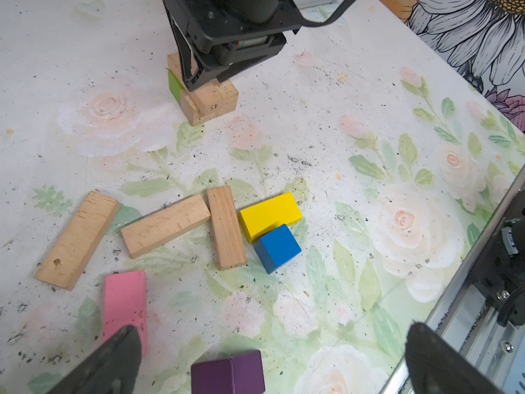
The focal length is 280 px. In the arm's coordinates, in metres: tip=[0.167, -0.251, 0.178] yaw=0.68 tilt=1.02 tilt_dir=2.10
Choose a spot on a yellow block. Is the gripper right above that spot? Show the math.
Yellow block: pixel (278, 212)
Where the gripper would land: (223, 354)
Offset right in the image ≈ 0.044 m
Offset up in the image ≈ 0.119 m
Image right, in the arm's axes = (cos(yaw), sin(yaw)) = (cos(0.68), sin(0.68)) = (0.778, 0.629)
Image up, in the arm's axes = (-sin(yaw), cos(yaw)) = (-0.629, 0.778)
Move = offset right * image right + offset up * image up = 0.044 * (0.778, 0.629) + 0.119 * (-0.629, 0.778) = (-0.041, 0.120) m
Target = tip + move = (0.167, -0.251) + (-0.041, 0.120) = (0.126, -0.131) m
Distance to move = sqrt((-0.041)^2 + 0.120^2) = 0.127 m
Lined up (within 0.02 m)? 0.127 >= 0.02, so no
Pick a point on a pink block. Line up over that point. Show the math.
Pink block: pixel (124, 298)
Where the gripper would land: (223, 354)
Offset right in the image ≈ -0.083 m
Offset up in the image ≈ 0.036 m
Image right, in the arm's axes = (cos(yaw), sin(yaw)) = (cos(0.68), sin(0.68)) = (0.778, 0.629)
Image up, in the arm's axes = (-sin(yaw), cos(yaw)) = (-0.629, 0.778)
Move = offset right * image right + offset up * image up = -0.083 * (0.778, 0.629) + 0.036 * (-0.629, 0.778) = (-0.087, -0.024) m
Target = tip + move = (0.167, -0.251) + (-0.087, -0.024) = (0.080, -0.275) m
Distance to move = sqrt((-0.087)^2 + (-0.024)^2) = 0.090 m
Lined up before the move (within 0.02 m)? 0.090 >= 0.02, so no
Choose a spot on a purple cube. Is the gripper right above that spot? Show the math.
Purple cube: pixel (226, 380)
Where the gripper would land: (223, 354)
Offset right in the image ≈ 0.000 m
Offset up in the image ≈ -0.016 m
Image right, in the arm's axes = (cos(yaw), sin(yaw)) = (cos(0.68), sin(0.68)) = (0.778, 0.629)
Image up, in the arm's axes = (-sin(yaw), cos(yaw)) = (-0.629, 0.778)
Move = offset right * image right + offset up * image up = 0.000 * (0.778, 0.629) + (-0.016) * (-0.629, 0.778) = (0.010, -0.012) m
Target = tip + move = (0.167, -0.251) + (0.010, -0.012) = (0.177, -0.263) m
Distance to move = sqrt(0.010^2 + (-0.012)^2) = 0.016 m
Lined up (within 0.02 m)? 0.016 < 0.02, so yes
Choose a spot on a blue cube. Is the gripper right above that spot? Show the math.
Blue cube: pixel (278, 248)
Where the gripper would land: (223, 354)
Offset right in the image ≈ 0.039 m
Offset up in the image ≈ 0.079 m
Image right, in the arm's axes = (cos(yaw), sin(yaw)) = (cos(0.68), sin(0.68)) = (0.778, 0.629)
Image up, in the arm's axes = (-sin(yaw), cos(yaw)) = (-0.629, 0.778)
Move = offset right * image right + offset up * image up = 0.039 * (0.778, 0.629) + 0.079 * (-0.629, 0.778) = (-0.019, 0.086) m
Target = tip + move = (0.167, -0.251) + (-0.019, 0.086) = (0.148, -0.165) m
Distance to move = sqrt((-0.019)^2 + 0.086^2) = 0.088 m
Lined up (within 0.02 m)? 0.088 >= 0.02, so no
